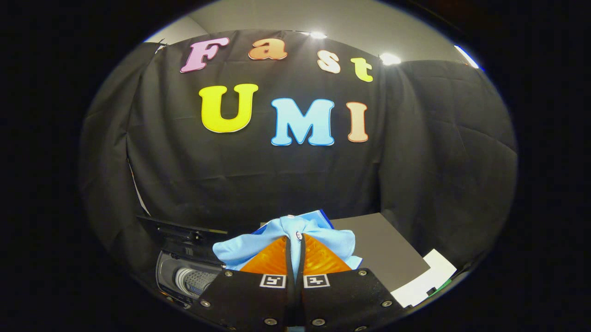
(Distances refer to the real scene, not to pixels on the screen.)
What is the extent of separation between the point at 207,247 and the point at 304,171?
0.69 metres

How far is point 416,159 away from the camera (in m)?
0.78

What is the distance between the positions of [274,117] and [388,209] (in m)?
1.04

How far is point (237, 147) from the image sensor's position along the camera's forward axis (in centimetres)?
75.6

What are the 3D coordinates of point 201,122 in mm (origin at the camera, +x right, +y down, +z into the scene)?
(-521, -305, 641)

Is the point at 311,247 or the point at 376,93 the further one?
the point at 376,93

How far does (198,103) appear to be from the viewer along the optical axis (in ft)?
1.94

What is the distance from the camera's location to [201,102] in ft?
1.96

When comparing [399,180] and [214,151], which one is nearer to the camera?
[214,151]

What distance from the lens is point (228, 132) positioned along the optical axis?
0.72m

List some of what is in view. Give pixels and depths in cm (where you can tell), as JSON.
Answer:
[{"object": "flat grey board", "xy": [383, 249], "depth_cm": 27.1}, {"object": "washing machine", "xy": [184, 272]}, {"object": "white sheet", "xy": [427, 278]}, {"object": "clothes", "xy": [296, 240], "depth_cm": 11.8}]

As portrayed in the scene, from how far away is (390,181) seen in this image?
93.2cm

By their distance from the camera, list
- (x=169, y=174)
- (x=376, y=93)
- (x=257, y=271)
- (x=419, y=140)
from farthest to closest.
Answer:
(x=376, y=93) > (x=419, y=140) > (x=169, y=174) > (x=257, y=271)

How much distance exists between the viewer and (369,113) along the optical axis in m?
0.86

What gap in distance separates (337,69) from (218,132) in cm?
84.9

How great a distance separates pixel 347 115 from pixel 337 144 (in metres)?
0.22

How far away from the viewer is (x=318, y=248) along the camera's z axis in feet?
0.34

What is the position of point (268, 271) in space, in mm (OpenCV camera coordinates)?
(-18, 69, 71)
